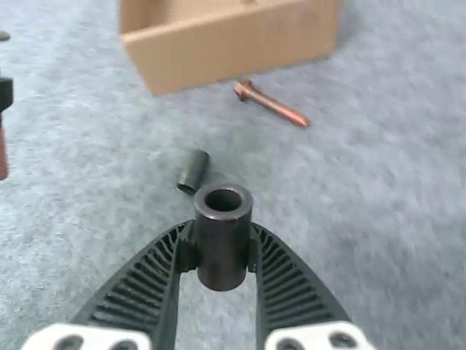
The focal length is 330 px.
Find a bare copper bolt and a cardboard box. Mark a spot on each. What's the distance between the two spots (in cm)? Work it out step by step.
Bare copper bolt: at (245, 90), depth ≈ 30.2 cm
Cardboard box: at (183, 44), depth ≈ 28.8 cm
Difference in the image plane ≈ 6.5 cm
Depth difference = 30.2 - 28.8 = 1.4 cm
Total distance = √(difference in the image plane² + depth difference²) = √(6.5² + 1.4²) = 6.6 cm
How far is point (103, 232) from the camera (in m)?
0.27
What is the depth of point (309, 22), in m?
0.28
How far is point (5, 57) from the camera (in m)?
0.41
